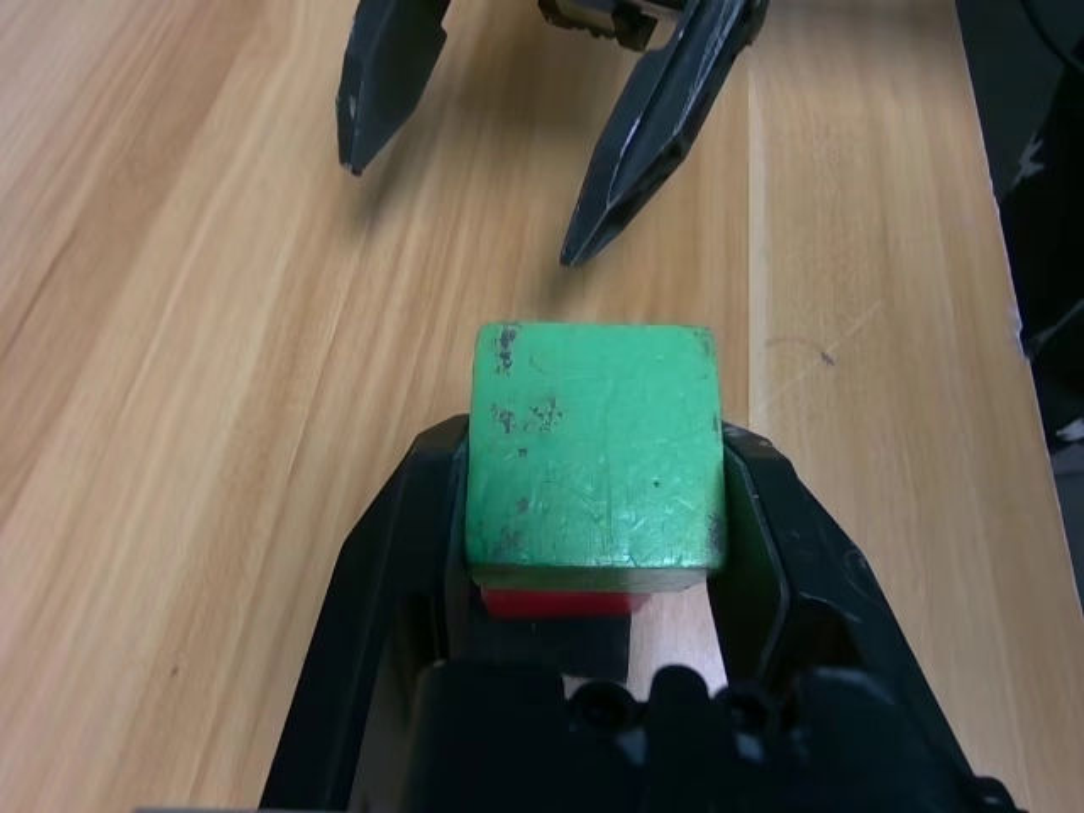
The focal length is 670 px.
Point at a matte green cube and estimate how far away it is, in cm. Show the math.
Location: (593, 447)
Edge pixels: (468, 470), (724, 470)
Span in pixels = 724 − 468 = 256 px
Actual span ≈ 3.8 cm
Distance = focal length × actual span ÷ span in pixels = 670 × 3.8 ÷ 256 = 9.9 cm
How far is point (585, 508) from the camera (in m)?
0.098
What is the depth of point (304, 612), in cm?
19.1
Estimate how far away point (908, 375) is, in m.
0.220
